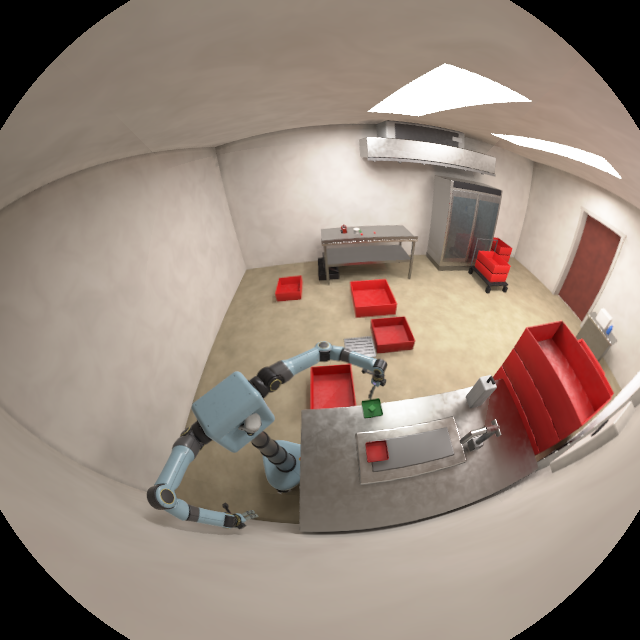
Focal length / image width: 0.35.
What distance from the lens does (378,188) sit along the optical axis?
152.39 inches

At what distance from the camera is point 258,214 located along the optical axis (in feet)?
13.818

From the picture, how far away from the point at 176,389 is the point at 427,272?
483.7cm

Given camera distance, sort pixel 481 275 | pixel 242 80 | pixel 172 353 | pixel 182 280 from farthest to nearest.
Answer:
pixel 481 275, pixel 182 280, pixel 172 353, pixel 242 80

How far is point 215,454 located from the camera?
2005mm

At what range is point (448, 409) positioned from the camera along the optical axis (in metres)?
1.304

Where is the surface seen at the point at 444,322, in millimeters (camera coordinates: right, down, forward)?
(1960, 39, 3158)

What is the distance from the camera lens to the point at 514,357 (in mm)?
1289

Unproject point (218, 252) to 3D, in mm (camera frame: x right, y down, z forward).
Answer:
(-1845, -1227, 3665)

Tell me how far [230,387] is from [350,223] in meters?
4.323

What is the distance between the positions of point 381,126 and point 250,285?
158.89 inches

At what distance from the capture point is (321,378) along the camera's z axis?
2685 mm

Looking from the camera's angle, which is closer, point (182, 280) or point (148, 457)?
point (148, 457)

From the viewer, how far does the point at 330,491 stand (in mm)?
1029

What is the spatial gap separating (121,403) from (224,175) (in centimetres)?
427.4

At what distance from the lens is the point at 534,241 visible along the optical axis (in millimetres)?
3700

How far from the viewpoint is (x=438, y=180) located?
11.197ft

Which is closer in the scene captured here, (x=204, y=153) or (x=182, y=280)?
(x=182, y=280)

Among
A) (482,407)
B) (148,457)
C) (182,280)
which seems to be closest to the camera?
(482,407)

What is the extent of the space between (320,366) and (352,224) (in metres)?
3.221

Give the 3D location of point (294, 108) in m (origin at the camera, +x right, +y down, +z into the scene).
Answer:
(-0.276, -2.292, 1.650)

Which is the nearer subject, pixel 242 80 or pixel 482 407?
pixel 242 80

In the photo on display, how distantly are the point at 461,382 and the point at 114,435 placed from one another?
12.365 ft
